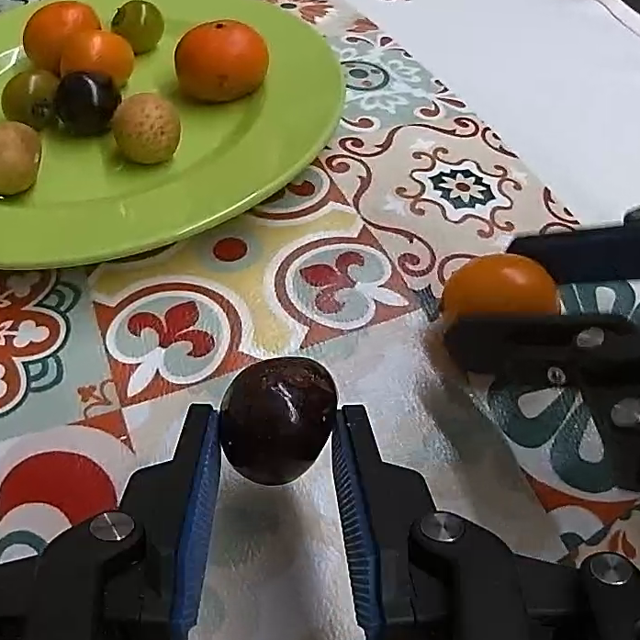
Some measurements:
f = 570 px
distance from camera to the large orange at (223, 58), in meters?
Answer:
0.222 meters.
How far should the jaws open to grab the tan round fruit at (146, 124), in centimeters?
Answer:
2.6 centimeters.
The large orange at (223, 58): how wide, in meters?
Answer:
0.040 meters.
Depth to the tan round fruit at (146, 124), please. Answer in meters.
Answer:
0.198 meters.
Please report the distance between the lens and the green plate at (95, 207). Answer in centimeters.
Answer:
18.7 centimeters.
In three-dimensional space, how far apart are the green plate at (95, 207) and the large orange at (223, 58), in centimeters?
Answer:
8.6 centimeters.
